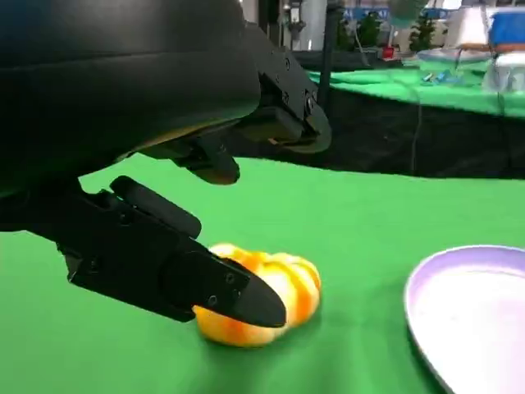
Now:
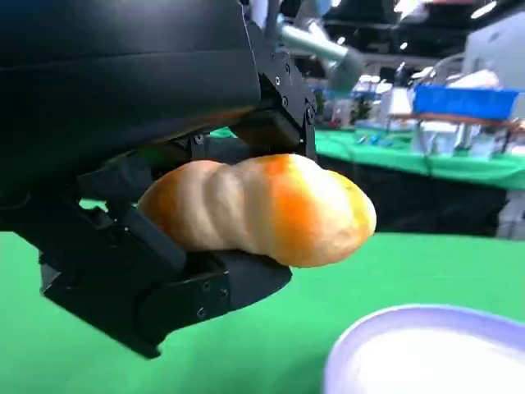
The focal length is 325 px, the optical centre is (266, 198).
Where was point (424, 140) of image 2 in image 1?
[499, 77]
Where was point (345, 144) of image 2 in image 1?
[409, 84]
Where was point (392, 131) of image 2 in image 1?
[462, 61]
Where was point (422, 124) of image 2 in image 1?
[499, 59]
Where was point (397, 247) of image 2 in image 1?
[461, 192]
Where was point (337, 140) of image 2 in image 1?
[400, 81]
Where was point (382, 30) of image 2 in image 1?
out of view
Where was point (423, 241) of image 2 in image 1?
[489, 186]
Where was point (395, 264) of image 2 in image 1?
[459, 209]
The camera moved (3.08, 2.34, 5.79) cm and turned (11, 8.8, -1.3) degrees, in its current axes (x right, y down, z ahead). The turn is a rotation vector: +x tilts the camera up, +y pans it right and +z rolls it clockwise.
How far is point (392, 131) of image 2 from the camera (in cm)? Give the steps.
Match in image 1: (462, 61)
Lens distortion: small
With the camera's turn undone = (462, 61) rotated by (-11, -8.8, 1.3) degrees = (393, 140)
Parallax in y = 140 - 131 = 9 px, too small to triangulate
Depth ≈ 120.7 cm
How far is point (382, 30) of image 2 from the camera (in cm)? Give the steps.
Match in image 1: out of view, so can't triangulate
Depth ≈ 464.6 cm
